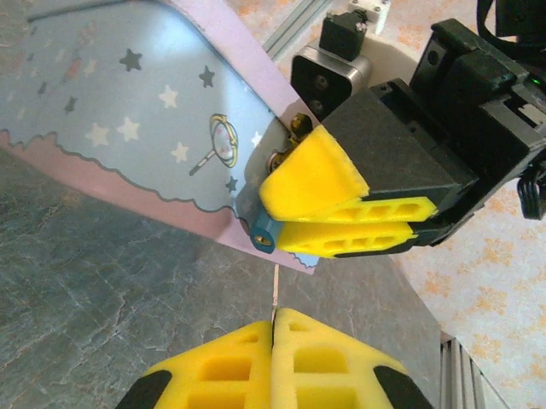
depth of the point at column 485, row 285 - 62.2 centimeters
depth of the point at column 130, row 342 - 18.5 centimeters
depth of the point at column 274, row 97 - 13.6 centimeters
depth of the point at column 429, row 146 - 13.4 centimeters
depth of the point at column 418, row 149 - 12.8 centimeters
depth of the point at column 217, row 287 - 26.2 centimeters
